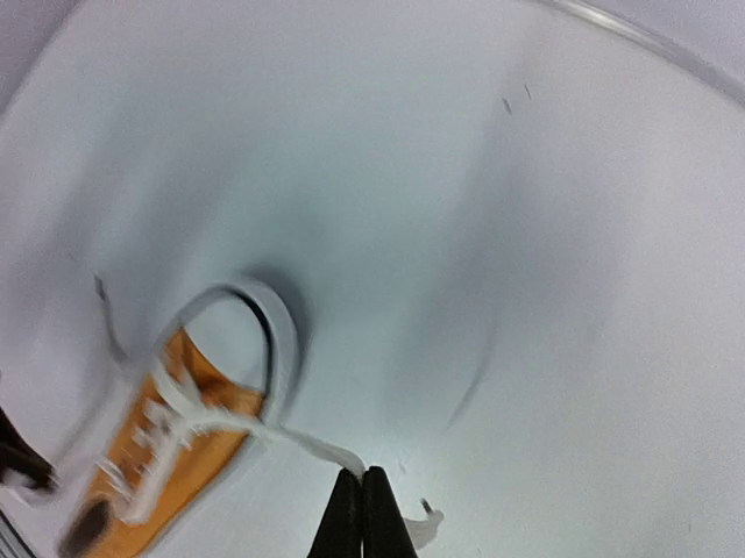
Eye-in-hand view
Q: Sideways distance, fingertips to the shoe at x=141, y=459? Use a full sentence.
A: Compared with the fingertips, the shoe at x=141, y=459 sits off to the side by 5.6 in to the left.
Q: What's the distance to the shoe at x=141, y=459 from the camera position? Use a full sentence.
A: From the viewpoint of this photo, the shoe at x=141, y=459 is 8.1 in away.
